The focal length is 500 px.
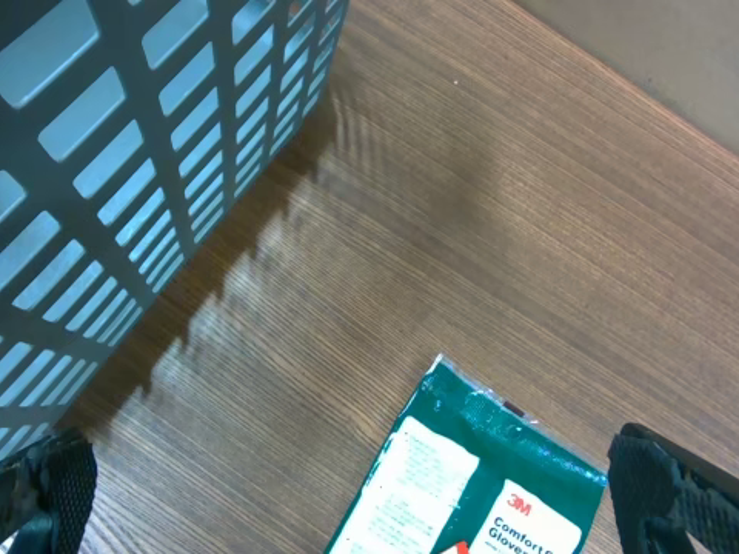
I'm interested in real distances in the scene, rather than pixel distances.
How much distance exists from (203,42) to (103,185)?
2.17 inches

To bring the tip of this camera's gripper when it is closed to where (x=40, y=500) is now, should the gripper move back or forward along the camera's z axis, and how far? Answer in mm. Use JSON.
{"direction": "back", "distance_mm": 19}

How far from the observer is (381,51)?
1.349ft

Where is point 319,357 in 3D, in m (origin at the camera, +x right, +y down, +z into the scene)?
(-0.033, 0.053, 0.326)

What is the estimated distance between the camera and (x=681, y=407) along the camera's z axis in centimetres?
35.5

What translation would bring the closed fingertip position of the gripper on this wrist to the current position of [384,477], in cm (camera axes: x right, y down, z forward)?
(1.2, 8.6, 20.2)

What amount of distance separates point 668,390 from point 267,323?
28.6 centimetres

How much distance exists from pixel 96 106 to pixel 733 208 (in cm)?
47.1

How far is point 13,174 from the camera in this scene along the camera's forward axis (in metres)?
0.115

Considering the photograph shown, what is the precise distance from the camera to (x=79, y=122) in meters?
0.126

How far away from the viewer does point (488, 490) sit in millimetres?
302

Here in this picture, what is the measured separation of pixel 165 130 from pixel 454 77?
30.5 centimetres

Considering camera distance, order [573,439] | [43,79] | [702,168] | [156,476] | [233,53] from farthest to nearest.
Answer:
[702,168] > [573,439] > [156,476] > [233,53] > [43,79]

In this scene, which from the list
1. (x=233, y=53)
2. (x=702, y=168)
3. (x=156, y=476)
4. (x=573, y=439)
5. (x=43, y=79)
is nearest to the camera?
(x=43, y=79)

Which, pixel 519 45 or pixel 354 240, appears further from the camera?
pixel 519 45

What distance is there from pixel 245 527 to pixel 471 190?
10.90 inches

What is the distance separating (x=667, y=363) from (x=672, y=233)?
10.7 cm

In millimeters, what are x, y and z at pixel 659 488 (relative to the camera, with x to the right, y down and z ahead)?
(45, 33, 78)

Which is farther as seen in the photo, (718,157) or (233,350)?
(718,157)

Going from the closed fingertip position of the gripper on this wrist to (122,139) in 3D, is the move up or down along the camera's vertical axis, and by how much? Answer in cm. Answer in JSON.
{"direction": "up", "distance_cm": 7.5}

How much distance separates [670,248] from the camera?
0.395m

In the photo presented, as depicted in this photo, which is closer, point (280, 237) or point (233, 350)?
point (233, 350)

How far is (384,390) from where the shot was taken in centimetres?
32.6

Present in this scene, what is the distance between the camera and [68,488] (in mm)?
83

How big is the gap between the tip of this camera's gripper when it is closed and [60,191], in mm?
108

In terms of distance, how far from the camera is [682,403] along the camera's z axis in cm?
35.6

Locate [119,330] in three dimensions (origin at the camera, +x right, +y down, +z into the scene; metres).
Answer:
(-0.130, 0.028, 0.254)
